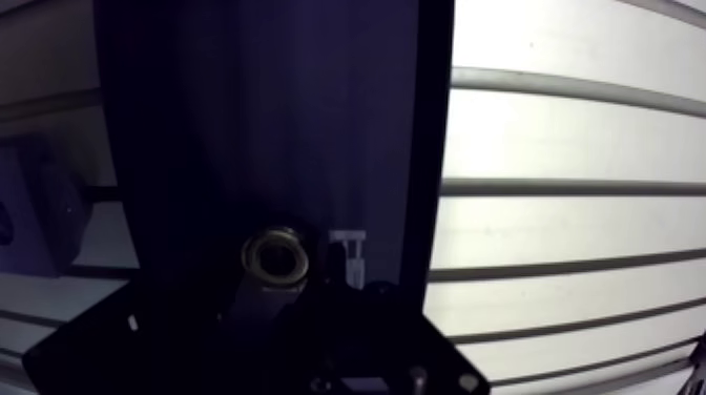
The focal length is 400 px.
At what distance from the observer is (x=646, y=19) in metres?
0.138

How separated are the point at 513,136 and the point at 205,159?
134 mm

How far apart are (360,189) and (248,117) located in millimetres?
56

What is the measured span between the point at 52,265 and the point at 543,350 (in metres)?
0.301

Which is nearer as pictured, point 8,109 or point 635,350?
point 8,109

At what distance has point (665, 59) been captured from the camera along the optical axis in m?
0.146

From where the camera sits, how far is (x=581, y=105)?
0.523 ft

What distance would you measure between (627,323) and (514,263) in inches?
5.06

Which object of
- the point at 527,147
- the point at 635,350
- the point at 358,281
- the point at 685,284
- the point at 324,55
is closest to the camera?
the point at 324,55

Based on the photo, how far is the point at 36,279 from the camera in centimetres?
20.4

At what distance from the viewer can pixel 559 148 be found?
0.169 m

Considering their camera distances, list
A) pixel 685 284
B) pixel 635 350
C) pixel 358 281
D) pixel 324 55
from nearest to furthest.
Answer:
pixel 324 55
pixel 358 281
pixel 685 284
pixel 635 350

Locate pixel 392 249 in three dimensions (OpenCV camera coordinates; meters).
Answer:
(0.020, 0.019, 0.184)

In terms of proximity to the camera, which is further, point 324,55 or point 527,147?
point 527,147

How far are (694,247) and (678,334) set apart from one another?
0.098m

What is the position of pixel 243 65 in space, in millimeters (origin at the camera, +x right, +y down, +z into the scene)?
(-41, -55, 146)

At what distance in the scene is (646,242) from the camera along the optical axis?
196mm

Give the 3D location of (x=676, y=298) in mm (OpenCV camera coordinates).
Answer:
(245, 68, 222)

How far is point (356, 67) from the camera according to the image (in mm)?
147

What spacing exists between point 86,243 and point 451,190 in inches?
7.72

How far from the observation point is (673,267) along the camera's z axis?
0.208 meters

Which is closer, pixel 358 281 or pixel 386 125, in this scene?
pixel 386 125

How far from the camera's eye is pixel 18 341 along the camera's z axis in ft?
0.773
